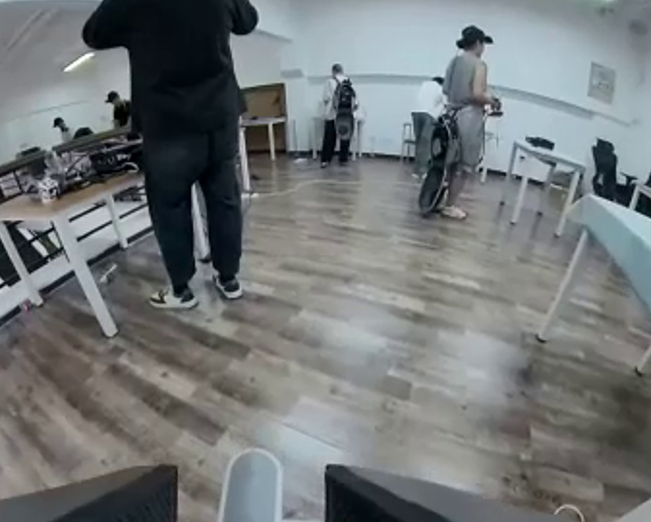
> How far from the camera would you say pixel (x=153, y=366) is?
110 centimetres
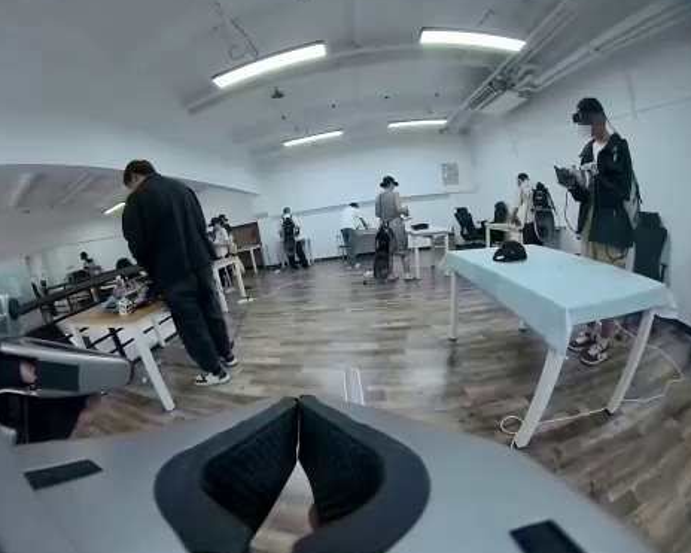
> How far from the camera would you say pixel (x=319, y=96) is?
359 centimetres
